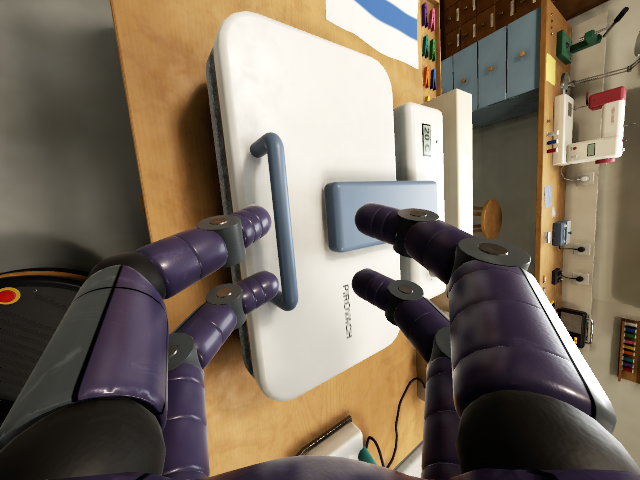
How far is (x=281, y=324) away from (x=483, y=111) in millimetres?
2243

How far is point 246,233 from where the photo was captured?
0.120 m

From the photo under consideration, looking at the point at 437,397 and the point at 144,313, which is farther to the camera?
the point at 437,397

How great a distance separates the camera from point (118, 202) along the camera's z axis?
1010mm

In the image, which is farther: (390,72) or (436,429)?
(390,72)

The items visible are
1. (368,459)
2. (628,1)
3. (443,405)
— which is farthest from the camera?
(628,1)

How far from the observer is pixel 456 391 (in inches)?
1.97

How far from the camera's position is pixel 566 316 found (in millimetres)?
1817

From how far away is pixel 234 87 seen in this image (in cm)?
27.8

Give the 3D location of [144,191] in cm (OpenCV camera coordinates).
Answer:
(-24.2, -6.7, 34.3)

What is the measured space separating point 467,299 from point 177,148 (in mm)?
413

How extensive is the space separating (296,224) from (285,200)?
0.078 metres

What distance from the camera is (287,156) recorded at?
320 millimetres

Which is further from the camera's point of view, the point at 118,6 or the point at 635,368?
the point at 635,368

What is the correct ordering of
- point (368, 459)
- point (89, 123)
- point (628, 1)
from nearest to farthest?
point (368, 459), point (89, 123), point (628, 1)

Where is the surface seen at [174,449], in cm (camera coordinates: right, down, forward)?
(-4.1, 6.0, 7.1)

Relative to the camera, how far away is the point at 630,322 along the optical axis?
1.665 m

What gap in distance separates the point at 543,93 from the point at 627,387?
209.0cm

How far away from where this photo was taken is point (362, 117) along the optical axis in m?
0.389

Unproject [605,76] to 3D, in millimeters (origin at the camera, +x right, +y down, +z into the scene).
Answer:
(1765, -1011, 1535)

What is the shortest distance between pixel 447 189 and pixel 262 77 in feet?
1.558

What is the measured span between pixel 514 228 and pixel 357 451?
2.339m

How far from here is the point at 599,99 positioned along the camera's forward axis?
143.8 centimetres
